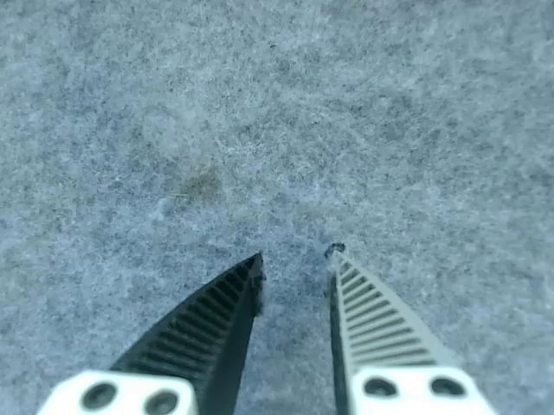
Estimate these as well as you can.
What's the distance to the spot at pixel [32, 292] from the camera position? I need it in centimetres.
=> Roughly 15.0cm.
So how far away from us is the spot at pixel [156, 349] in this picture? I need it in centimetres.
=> Roughly 8.8cm.
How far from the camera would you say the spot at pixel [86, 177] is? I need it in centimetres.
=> Roughly 15.0cm.
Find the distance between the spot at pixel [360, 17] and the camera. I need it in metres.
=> Roughly 0.133m.
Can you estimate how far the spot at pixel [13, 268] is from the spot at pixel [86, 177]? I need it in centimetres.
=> Roughly 4.7cm.
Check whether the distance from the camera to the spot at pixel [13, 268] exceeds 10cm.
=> Yes.
